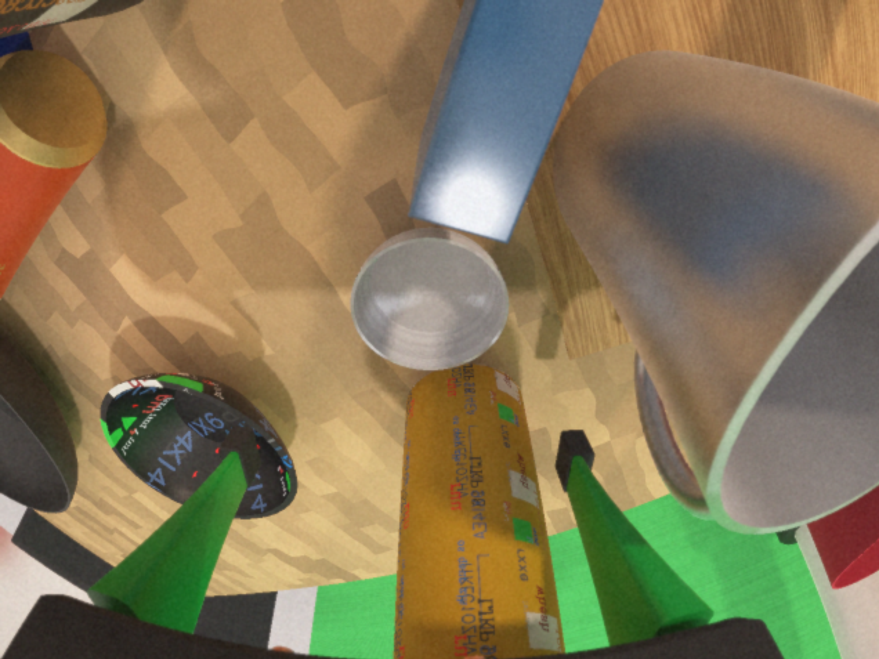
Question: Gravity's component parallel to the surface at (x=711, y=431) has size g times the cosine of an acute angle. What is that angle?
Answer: 0°.

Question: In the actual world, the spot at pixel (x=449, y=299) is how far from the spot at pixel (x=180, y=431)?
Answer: 16.5 centimetres.

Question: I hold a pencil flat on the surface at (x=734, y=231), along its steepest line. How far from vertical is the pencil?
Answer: 0°.

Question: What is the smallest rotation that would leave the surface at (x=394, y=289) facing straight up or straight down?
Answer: 0°.

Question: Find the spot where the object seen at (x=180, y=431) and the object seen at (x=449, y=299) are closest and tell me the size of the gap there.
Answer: 5.8 centimetres.

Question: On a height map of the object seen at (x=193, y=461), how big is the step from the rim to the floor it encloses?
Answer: 3.1 centimetres.

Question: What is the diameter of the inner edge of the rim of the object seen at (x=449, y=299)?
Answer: 5.2 centimetres.

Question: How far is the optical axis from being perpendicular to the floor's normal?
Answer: 54°.

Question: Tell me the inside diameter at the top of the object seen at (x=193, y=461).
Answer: 9.7 centimetres.

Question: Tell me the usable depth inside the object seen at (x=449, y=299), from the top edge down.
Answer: 1.7 centimetres.

